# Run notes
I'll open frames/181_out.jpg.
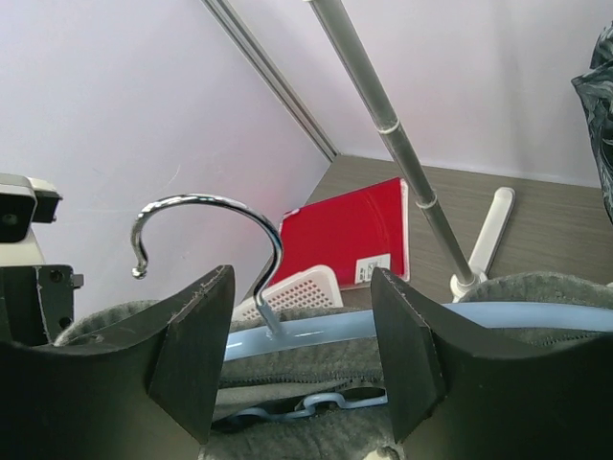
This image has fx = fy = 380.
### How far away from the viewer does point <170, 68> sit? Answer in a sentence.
Point <170, 68> is at a depth of 700 millimetres.

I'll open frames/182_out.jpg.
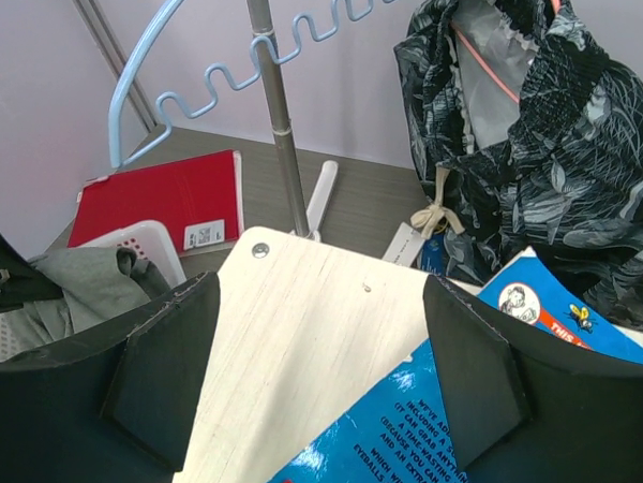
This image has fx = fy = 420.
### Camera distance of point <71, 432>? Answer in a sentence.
Measured from the camera, point <71, 432> is 67 millimetres away.

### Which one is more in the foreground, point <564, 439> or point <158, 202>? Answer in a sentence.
Point <564, 439> and point <158, 202> differ in depth, and the closer of them is point <564, 439>.

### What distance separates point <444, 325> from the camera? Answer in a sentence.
The camera is separated from point <444, 325> by 126 millimetres.

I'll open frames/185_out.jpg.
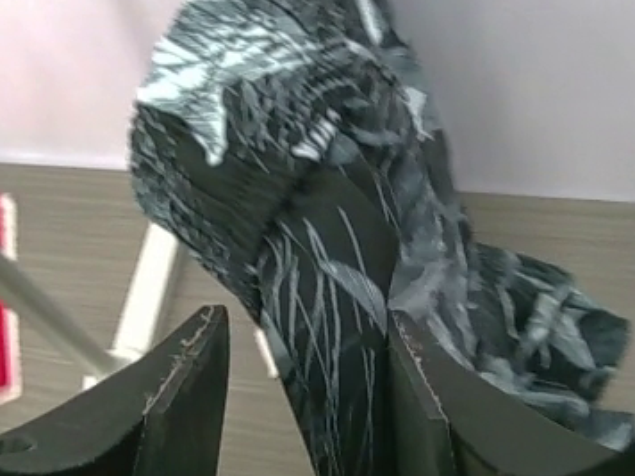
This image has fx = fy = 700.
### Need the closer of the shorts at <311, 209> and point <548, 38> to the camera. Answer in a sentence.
In the depth comparison of the shorts at <311, 209> and point <548, 38>, the closer one is the shorts at <311, 209>.

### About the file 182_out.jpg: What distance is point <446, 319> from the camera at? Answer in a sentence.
The range from the camera to point <446, 319> is 124 millimetres.

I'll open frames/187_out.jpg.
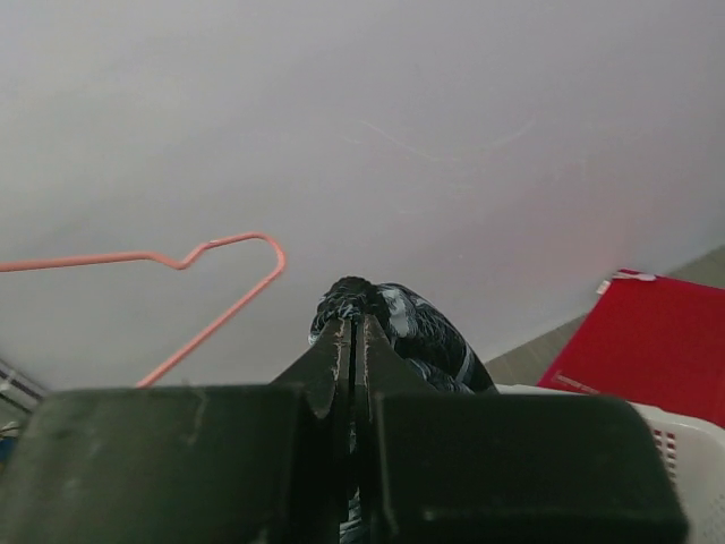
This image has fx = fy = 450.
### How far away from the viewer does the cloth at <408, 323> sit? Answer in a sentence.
The cloth at <408, 323> sits 159 millimetres from the camera.

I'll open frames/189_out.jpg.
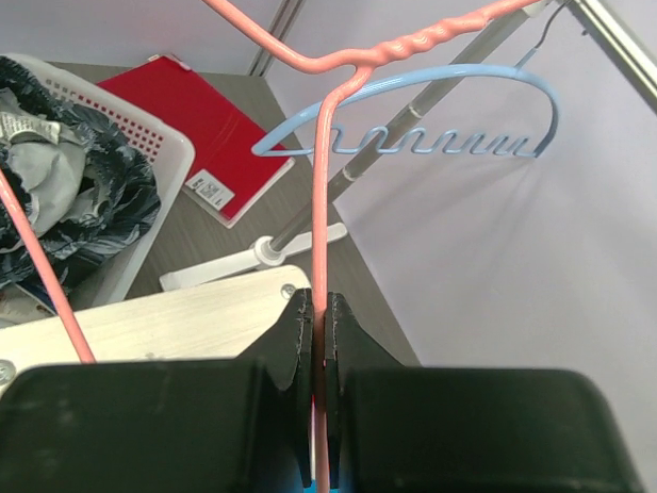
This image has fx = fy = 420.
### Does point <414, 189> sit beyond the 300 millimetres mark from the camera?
Yes.

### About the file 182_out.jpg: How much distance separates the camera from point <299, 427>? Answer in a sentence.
Along the camera's viewing axis, point <299, 427> is 216 millimetres out.

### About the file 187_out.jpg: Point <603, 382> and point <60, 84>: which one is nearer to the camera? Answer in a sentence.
When point <603, 382> and point <60, 84> are compared by distance to the camera, the closer is point <60, 84>.

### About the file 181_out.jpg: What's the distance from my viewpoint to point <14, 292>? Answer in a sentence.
Seen from the camera, point <14, 292> lies at a depth of 224 millimetres.

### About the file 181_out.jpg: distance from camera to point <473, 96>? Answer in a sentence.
Judging by eye, point <473, 96> is 578 millimetres from the camera.

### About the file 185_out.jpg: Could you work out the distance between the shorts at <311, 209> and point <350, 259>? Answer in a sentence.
Between the shorts at <311, 209> and point <350, 259>, the distance is 11 millimetres.

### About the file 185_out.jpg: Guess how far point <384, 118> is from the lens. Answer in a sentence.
Point <384, 118> lies at roughly 143 millimetres from the camera.

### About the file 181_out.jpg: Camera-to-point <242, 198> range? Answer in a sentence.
Looking through the camera, point <242, 198> is about 875 millimetres away.

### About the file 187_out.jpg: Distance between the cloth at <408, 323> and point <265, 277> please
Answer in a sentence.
Going straight from the cloth at <408, 323> to point <265, 277> covers 428 millimetres.

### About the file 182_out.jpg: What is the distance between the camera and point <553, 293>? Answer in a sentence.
Point <553, 293> is at a depth of 216 millimetres.

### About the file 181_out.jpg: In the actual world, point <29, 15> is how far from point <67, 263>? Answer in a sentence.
The straight-line distance between point <29, 15> and point <67, 263> is 397 millimetres.

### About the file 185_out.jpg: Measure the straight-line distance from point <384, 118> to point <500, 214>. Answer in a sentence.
The vector from point <384, 118> to point <500, 214> has a length of 483 millimetres.

